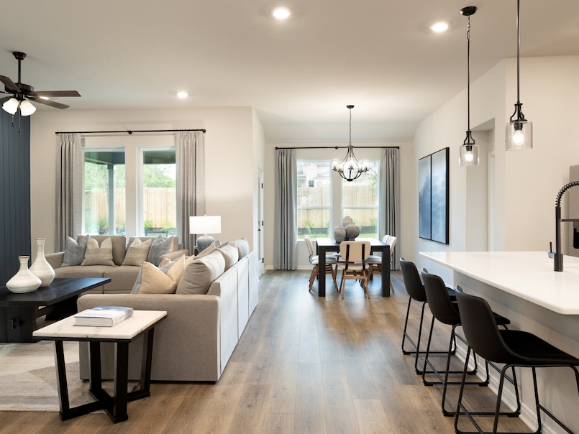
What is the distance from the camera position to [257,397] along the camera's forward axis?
8.84 ft

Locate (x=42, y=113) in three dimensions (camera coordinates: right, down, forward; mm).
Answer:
(-3977, -1661, 6737)

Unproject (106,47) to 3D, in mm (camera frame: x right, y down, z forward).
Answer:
(-1793, -1662, 4091)

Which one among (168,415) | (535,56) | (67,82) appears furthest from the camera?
(67,82)

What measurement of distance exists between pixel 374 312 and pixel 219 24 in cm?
350

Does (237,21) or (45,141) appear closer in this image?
(237,21)

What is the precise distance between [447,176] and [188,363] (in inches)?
184

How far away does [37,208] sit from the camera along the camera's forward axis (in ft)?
22.3

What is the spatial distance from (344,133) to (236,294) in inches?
207

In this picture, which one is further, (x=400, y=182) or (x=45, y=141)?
(x=400, y=182)

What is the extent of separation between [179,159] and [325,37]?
3.49m

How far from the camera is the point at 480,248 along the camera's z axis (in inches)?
215

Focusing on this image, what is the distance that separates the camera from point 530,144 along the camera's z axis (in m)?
2.52

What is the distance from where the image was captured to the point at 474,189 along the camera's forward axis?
5.43 meters

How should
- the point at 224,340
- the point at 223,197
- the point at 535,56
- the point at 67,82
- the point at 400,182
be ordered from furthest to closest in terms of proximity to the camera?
the point at 400,182, the point at 223,197, the point at 67,82, the point at 535,56, the point at 224,340

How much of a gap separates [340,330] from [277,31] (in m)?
2.91

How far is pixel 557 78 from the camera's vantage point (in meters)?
4.36

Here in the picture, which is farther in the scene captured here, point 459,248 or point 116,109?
point 116,109

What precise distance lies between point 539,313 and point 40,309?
4.13m

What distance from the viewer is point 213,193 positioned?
661 cm

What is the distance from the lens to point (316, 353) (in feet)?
11.6

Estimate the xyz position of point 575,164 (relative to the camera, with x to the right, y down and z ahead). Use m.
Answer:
(2.97, -0.55, 4.35)

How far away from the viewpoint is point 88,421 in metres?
2.38
